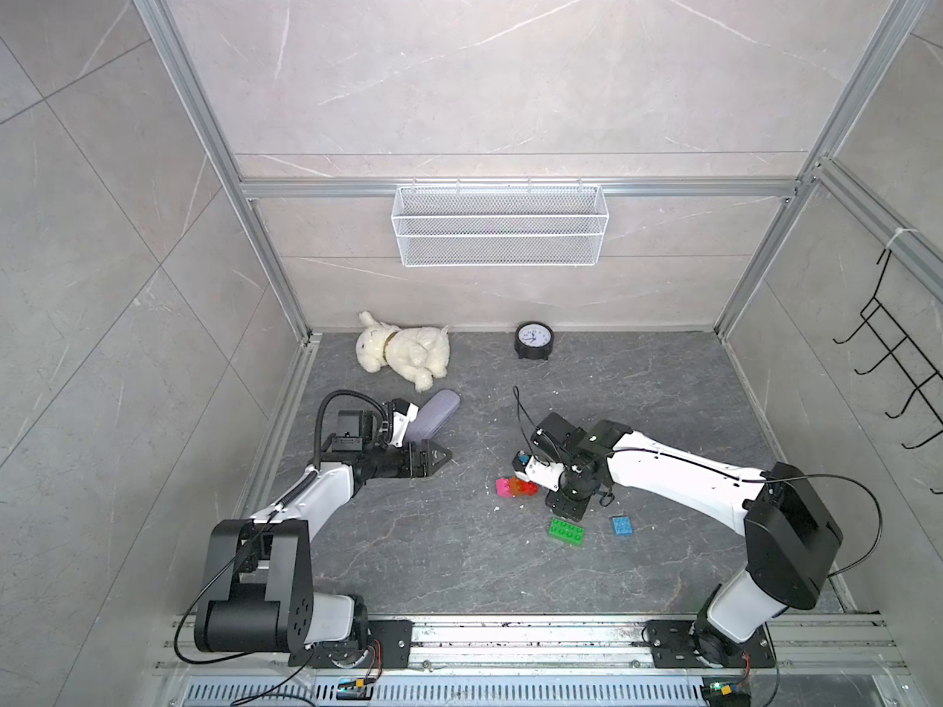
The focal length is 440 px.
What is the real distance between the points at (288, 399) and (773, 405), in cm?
121.8
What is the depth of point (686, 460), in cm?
53.4
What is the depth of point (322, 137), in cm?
86.6
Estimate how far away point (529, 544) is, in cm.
86.1
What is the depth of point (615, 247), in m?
1.056
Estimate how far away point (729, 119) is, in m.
0.848
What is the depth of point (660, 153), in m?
0.892
